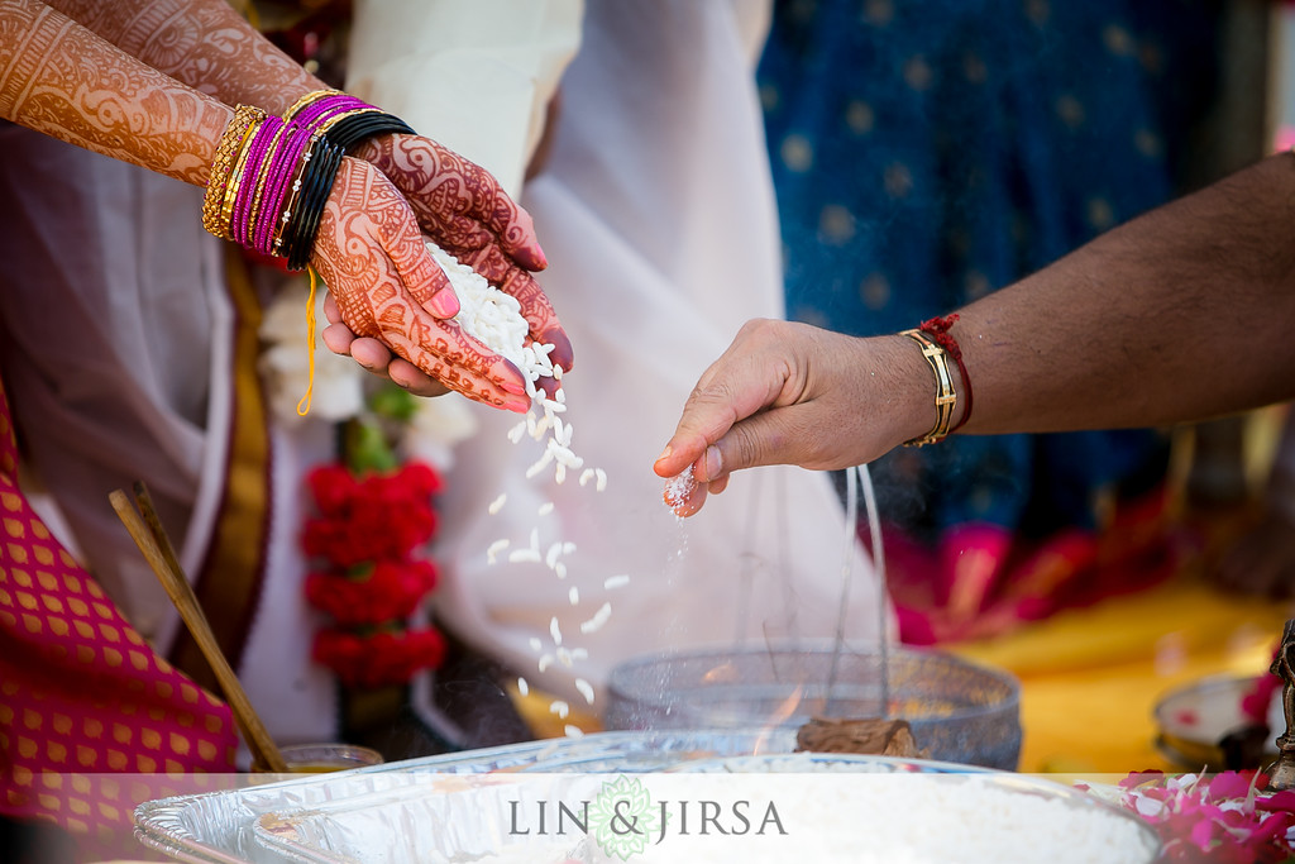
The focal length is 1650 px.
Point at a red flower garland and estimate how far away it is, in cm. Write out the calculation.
Location: (372, 572)
Edges: (369, 473), (374, 686)
Apparent size = sqrt((374 - 369)^2 + (686 - 473)^2) = 213 px
True size: about 16.3 cm
Depth = focal length * true size / apparent size = 1650 * 16.3 / 213 = 126.3 cm
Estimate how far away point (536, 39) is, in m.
1.072
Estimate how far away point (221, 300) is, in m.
1.218
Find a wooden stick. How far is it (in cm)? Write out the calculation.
Location: (195, 621)
Edges: (122, 491), (277, 771)
Apparent size = sqrt((277 - 122)^2 + (771 - 491)^2) = 320 px
True size: about 17.1 cm
Depth = focal length * true size / apparent size = 1650 * 17.1 / 320 = 88.2 cm
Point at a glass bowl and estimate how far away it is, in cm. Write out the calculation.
Location: (825, 691)
Edges: (611, 679), (1019, 710)
Apparent size = sqrt((1019 - 611)^2 + (710 - 679)^2) = 409 px
True size: about 27.1 cm
Depth = focal length * true size / apparent size = 1650 * 27.1 / 409 = 109.3 cm
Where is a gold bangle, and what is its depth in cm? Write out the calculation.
Location: (225, 166)
Edges: (206, 228), (245, 105)
Apparent size = sqrt((245 - 206)^2 + (228 - 105)^2) = 129 px
True size: about 6.6 cm
Depth = focal length * true size / apparent size = 1650 * 6.6 / 129 = 84.4 cm
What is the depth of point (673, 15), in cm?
133.1
